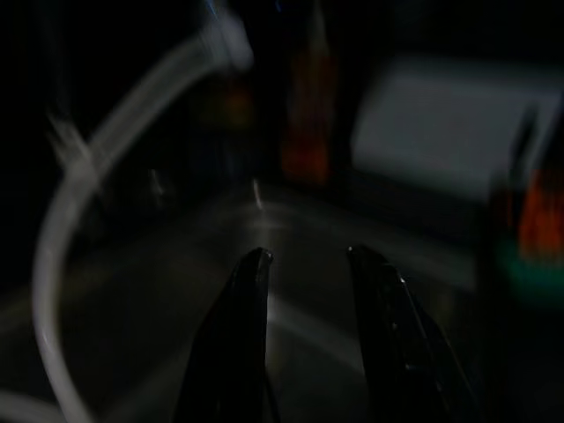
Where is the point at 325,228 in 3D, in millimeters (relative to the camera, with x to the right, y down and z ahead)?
(58, 27, 531)

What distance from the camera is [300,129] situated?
0.573 meters

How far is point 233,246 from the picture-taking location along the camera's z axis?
20.72 inches

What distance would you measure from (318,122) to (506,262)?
32.1 cm

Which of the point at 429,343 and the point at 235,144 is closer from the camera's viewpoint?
the point at 429,343

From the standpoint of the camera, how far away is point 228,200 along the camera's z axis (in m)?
0.544

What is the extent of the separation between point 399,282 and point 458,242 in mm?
439

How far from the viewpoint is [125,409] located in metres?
0.436

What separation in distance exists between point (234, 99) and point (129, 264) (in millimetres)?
267

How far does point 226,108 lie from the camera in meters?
0.516

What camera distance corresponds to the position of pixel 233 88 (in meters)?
0.512

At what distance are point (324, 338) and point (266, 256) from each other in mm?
485

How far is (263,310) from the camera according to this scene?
0.085 metres

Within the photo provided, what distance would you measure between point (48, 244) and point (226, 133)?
0.320m

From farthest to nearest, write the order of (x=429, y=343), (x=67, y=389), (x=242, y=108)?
(x=242, y=108) > (x=67, y=389) > (x=429, y=343)

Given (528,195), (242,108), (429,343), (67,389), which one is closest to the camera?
(429,343)

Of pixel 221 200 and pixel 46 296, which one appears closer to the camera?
pixel 46 296

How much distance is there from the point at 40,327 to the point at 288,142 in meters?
0.431

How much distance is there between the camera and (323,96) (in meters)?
0.552

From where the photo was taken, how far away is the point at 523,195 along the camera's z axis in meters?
0.409

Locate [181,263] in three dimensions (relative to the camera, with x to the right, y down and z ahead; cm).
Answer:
(-13.3, 6.7, 45.9)

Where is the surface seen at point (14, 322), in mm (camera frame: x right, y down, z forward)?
(-240, 100, 317)

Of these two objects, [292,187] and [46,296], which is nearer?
[46,296]
